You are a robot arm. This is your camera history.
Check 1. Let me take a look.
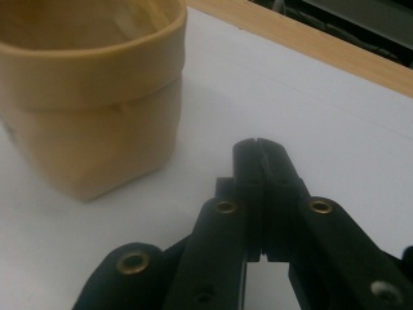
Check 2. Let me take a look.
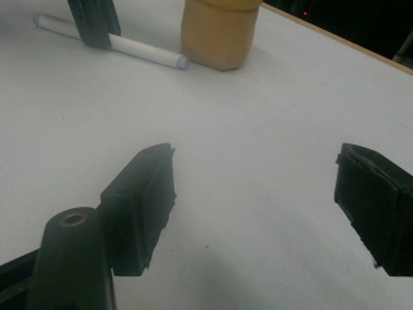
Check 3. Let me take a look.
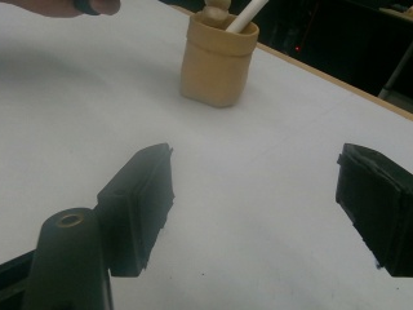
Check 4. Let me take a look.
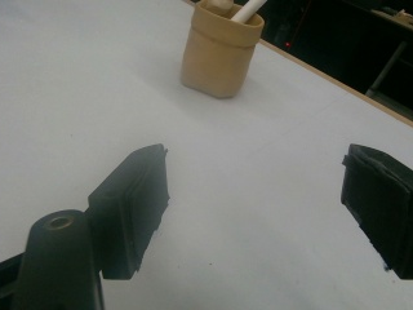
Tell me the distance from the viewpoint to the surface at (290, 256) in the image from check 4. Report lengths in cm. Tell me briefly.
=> 16.2 cm.
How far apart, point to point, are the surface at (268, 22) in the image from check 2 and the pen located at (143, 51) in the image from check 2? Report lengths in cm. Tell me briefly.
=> Just about 23.4 cm.
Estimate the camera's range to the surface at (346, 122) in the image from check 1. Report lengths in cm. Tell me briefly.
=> It's roughly 18.5 cm from the lens.
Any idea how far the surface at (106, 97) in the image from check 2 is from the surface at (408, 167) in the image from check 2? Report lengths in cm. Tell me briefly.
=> Roughly 23.6 cm in a straight line.
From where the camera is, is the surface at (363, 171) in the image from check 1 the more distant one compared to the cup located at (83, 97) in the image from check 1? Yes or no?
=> Yes.
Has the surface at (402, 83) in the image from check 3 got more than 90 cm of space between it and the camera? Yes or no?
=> Yes.
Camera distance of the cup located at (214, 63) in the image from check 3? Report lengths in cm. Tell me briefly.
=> About 26.1 cm from the camera.
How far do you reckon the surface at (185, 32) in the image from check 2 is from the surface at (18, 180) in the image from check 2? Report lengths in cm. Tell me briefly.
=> roughly 18.0 cm
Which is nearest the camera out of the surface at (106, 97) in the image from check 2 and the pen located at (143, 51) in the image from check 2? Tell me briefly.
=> It looks like the surface at (106, 97) in the image from check 2 is nearer.
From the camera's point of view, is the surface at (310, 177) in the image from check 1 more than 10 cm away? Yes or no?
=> Yes.
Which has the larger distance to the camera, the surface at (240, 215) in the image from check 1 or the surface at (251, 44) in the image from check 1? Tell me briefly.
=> The surface at (251, 44) in the image from check 1 is more distant.
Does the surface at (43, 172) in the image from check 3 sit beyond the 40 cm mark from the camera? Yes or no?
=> No.
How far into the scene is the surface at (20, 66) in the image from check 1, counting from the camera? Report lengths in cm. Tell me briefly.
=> Roughly 7.0 cm from the viewpoint.
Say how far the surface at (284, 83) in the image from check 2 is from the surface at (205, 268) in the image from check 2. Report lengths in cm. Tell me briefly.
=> Straight line: 20.6 cm.
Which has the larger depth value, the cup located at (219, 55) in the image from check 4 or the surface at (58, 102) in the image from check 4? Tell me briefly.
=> The cup located at (219, 55) in the image from check 4.
